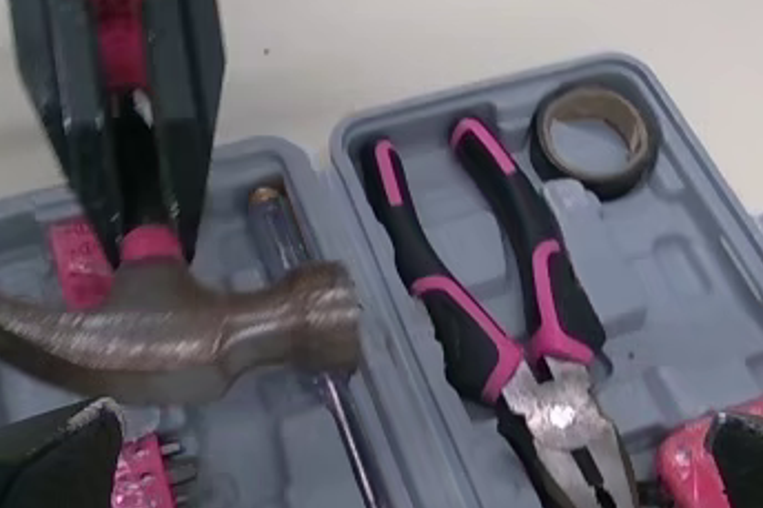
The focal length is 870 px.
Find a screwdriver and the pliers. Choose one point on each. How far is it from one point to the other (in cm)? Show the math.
Screwdriver: at (282, 249), depth ≈ 27.0 cm
Pliers: at (535, 382), depth ≈ 25.0 cm
Gap in the image plane ≈ 8.5 cm
Depth gap = 27.0 − 25.0 = 2.0 cm
Total distance = √(gap in the image plane² + depth gap²) = √(8.5² + 2.0²) = 8.7 cm
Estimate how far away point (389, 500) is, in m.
0.234
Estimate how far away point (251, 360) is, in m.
0.158
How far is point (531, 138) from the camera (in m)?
0.298
